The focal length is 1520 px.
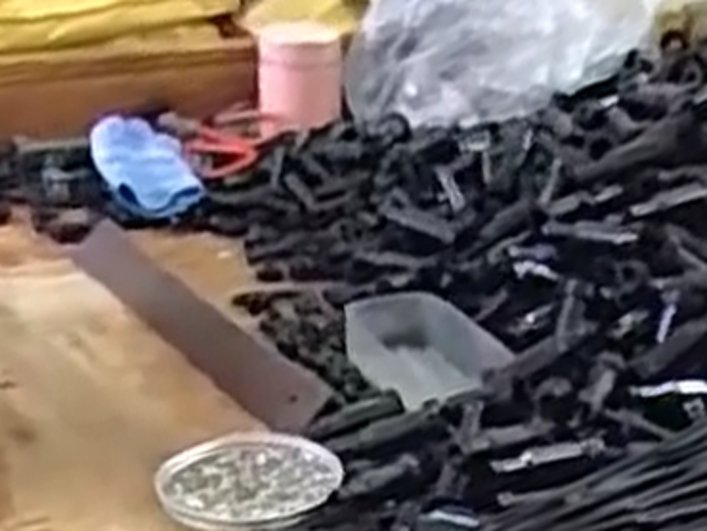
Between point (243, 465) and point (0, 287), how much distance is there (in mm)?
309

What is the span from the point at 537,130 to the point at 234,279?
8.96 inches

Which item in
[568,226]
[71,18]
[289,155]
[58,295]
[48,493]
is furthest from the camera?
[71,18]

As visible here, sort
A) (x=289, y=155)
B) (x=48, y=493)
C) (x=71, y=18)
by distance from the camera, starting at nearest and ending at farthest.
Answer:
(x=48, y=493) → (x=289, y=155) → (x=71, y=18)

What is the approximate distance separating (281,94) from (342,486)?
0.54m

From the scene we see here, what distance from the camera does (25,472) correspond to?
2.620 feet

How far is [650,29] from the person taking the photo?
1.12 metres

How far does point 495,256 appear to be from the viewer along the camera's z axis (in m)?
0.91

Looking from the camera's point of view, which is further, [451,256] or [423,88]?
[423,88]

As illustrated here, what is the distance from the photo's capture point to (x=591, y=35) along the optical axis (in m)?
1.14

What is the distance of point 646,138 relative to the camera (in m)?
0.95

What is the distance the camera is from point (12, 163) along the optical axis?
1188mm

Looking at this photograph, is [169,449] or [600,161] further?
[600,161]

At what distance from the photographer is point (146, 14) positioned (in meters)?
2.24

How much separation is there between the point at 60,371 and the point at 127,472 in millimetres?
131

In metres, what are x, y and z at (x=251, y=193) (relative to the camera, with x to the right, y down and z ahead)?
(-0.073, -0.051, 1.104)

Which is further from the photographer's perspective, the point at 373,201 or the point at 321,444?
the point at 373,201

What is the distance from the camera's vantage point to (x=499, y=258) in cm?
90.9

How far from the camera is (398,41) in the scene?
3.920 feet

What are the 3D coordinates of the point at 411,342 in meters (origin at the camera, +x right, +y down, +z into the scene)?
(0.034, 0.046, 0.902)

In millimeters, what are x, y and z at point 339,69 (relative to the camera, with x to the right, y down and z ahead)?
(-10, -150, 1193)

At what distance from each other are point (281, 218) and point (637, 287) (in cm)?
31.5

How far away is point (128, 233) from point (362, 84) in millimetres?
240
